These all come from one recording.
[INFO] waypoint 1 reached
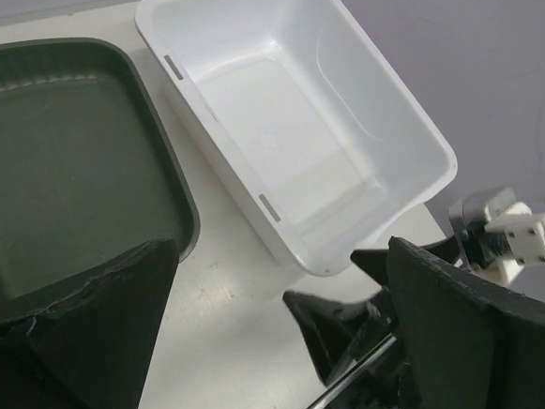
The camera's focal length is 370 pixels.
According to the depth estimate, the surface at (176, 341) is 48 centimetres from the camera.
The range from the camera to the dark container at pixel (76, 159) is 51 centimetres.
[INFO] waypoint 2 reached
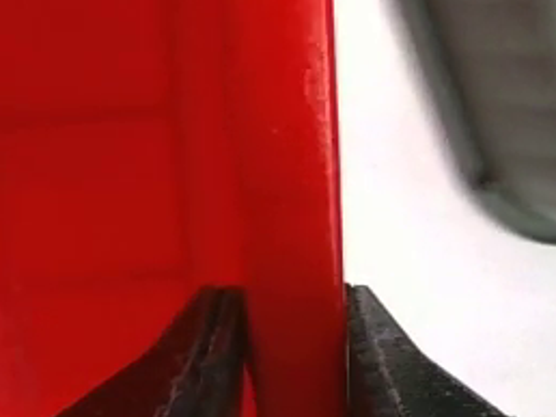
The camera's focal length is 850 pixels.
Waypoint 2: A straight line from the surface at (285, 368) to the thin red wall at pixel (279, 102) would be 4 centimetres long.
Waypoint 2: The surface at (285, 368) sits 12 centimetres from the camera.
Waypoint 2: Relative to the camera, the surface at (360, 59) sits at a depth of 28 centimetres.
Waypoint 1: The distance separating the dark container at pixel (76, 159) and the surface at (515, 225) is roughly 52 centimetres.
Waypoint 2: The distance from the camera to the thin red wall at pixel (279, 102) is 10 centimetres.
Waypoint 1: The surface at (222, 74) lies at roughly 63 centimetres from the camera.
